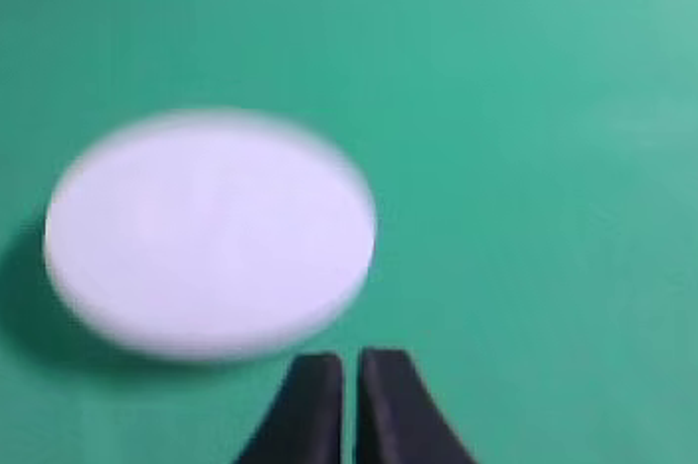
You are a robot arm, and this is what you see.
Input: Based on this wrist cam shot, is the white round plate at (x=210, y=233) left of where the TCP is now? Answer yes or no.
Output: Yes.
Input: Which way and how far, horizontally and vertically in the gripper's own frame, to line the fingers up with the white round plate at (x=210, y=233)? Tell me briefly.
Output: You'd move 0.049 m left and 0.075 m down.
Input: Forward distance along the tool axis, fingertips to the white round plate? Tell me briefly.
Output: The white round plate: 0.217 m.
